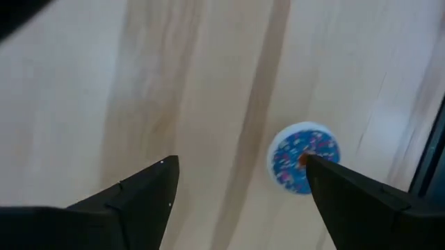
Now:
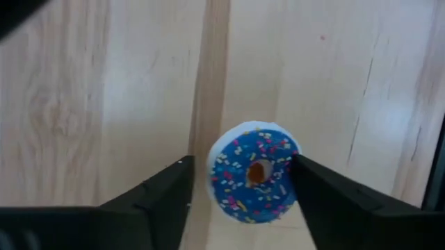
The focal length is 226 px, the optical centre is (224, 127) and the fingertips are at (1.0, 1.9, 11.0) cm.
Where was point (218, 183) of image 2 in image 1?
[277, 162]
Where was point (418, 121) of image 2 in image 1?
[411, 130]
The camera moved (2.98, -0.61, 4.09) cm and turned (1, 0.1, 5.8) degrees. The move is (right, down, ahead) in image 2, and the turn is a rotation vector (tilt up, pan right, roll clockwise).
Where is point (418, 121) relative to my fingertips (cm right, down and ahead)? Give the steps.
Match in image 1: (411, 130)
Lens distortion: small
With the camera's turn undone = (411, 130) rotated by (-1, -0.1, -5.8) degrees = (410, 115)
Disparity in x = 410 - 418 = -8 px, too small to triangulate
Estimated depth ≈ 11.9 cm
Right of the camera ≈ 10.4 cm
Down from the camera ≈ -0.3 cm
From the fingertips = (right, down, depth) - fingertips = (10.4, -0.3, 11.9) - (1.0, 1.9, 11.0) = (9.4, -2.2, 0.9) cm
If I closed now, would that point be between the fingertips? no
